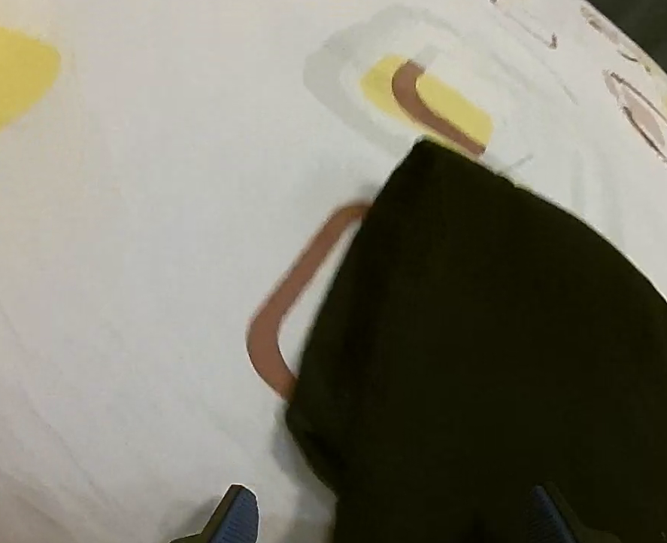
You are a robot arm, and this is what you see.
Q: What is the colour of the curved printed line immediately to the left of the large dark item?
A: The curved line is brown.
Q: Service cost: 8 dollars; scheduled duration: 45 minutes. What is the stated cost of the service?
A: 8 dollars.
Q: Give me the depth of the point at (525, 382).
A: Approx. 15.3 cm
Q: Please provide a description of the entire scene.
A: A dark piece of what appears to be cloth lies on a pale, slightly wrinkled fabric surface decorated with yellow, brown and grey abstract shapes. The tips of two gripper fingers are visible along the bottom edge of the photo.
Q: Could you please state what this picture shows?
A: The picture shows a dark, cloth-like item resting on a light patterned fabric, viewed from above a gripper.
